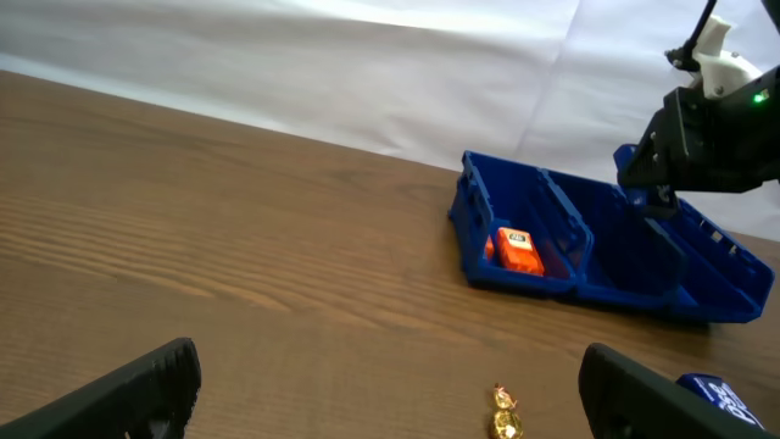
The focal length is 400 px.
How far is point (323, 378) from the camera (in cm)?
27.5
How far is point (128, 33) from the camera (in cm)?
54.6
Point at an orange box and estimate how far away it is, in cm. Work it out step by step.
Location: (518, 255)
Edges: (497, 246), (538, 254)
Size in pixels = √((538 - 497)² + (254 - 246)²) = 42 px
True size ≈ 4.2 cm
Depth = focal length · true size / size in pixels = 400 · 4.2 / 42 = 40.0 cm
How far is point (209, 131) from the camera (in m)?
0.559
